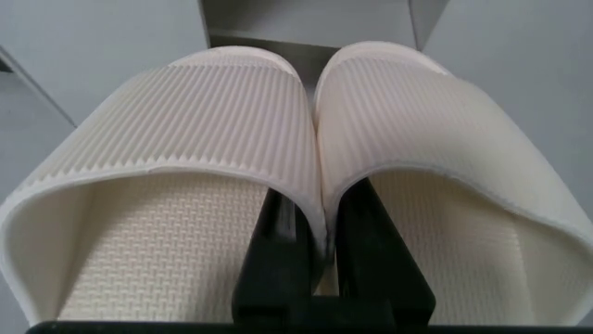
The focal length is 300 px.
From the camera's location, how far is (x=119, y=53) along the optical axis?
1.177 feet

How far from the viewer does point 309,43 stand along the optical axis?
370 mm

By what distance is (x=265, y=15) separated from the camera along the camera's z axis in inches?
15.40

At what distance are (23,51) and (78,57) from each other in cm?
6.7

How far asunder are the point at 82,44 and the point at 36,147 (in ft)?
1.423

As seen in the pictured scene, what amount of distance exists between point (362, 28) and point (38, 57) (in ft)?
1.349

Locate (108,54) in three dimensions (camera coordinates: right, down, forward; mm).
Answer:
(-224, -135, 361)

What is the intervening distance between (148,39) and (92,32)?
6.4 cm

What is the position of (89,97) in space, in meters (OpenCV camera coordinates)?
(-0.296, -0.098, 0.433)

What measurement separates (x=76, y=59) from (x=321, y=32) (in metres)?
0.307

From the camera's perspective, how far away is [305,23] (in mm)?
383

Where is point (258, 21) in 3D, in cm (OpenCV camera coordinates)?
(-4.6, -18.6, 38.8)

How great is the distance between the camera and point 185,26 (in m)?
0.321

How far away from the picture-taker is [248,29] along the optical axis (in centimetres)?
38.7

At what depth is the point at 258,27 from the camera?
1.260ft

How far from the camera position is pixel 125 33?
335 mm

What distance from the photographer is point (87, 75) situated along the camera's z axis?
1.295 feet
